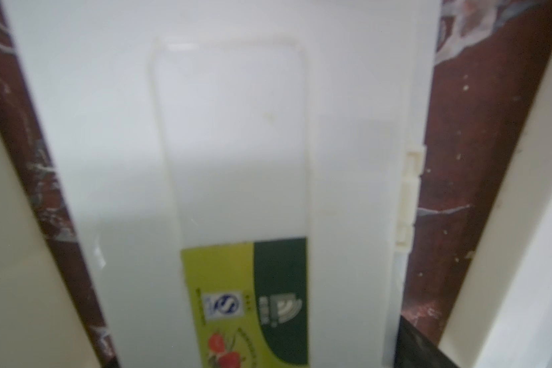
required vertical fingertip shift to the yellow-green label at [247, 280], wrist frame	up 4.5 cm
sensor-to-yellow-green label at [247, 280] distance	5.7 cm
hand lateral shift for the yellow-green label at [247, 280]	left 0.8 cm
